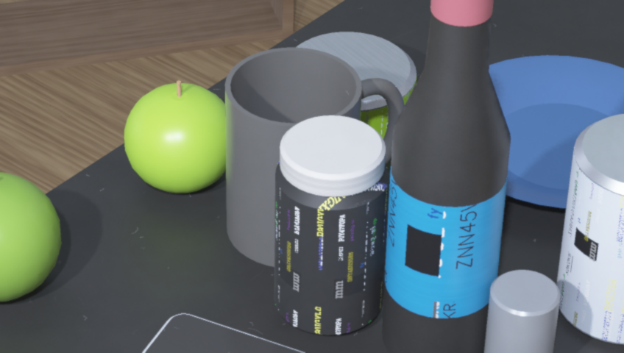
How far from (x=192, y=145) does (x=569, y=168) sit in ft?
0.77

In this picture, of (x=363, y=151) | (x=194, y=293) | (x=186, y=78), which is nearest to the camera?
(x=363, y=151)

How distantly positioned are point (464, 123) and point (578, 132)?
0.28 meters

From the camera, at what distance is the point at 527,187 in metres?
1.16

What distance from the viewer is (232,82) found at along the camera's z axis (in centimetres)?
108.7

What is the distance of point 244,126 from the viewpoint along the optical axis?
1063 millimetres

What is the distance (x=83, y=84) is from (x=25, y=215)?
180.6cm

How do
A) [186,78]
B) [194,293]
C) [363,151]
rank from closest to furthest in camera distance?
[363,151]
[194,293]
[186,78]

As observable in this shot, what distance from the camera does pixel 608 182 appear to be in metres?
1.00

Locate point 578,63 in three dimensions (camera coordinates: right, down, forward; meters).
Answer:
(0.172, -0.073, 1.253)

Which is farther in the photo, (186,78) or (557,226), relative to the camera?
(186,78)

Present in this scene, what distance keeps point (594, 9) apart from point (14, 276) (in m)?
0.48

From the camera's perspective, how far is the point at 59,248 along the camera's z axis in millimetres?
1080

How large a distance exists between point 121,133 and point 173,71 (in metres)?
0.17

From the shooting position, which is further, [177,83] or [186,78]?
[186,78]

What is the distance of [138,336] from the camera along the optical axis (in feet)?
3.49

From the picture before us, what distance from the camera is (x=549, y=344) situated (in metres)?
1.02

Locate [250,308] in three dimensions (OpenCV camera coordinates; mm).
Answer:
(-34, 74, 1084)

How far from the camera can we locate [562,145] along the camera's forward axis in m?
1.20

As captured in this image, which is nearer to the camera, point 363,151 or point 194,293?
point 363,151

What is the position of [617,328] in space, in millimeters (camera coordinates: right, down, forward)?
(166, 83, 1054)

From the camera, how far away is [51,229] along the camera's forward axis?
3.484ft

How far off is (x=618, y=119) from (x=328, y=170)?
0.17m
